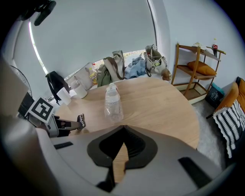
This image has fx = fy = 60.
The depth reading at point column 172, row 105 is 19 cm.
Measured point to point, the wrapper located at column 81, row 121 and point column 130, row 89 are 30 cm apart.
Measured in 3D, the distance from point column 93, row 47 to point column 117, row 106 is 72 cm.
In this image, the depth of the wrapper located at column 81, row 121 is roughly 23 cm.
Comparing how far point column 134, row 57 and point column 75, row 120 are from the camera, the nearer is point column 75, row 120.
